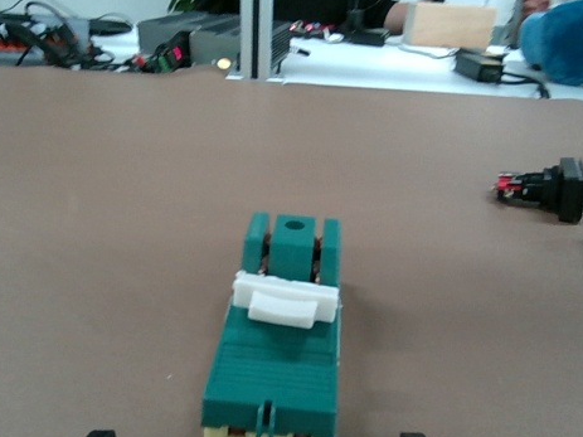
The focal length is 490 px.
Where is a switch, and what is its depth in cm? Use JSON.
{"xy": [273, 348], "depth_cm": 16.9}
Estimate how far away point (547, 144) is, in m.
0.507
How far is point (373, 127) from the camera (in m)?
0.523
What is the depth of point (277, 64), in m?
0.795
